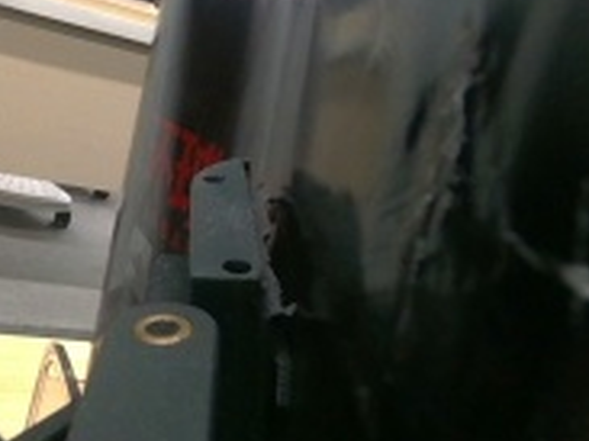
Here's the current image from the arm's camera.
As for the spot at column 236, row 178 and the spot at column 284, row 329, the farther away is the spot at column 236, row 178.
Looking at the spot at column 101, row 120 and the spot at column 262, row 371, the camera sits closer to the spot at column 262, row 371.
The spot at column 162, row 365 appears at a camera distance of 68 mm.
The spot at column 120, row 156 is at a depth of 1532 mm.
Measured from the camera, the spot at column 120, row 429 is 60 mm away.
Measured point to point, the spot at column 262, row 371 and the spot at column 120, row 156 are 1506 mm apart.
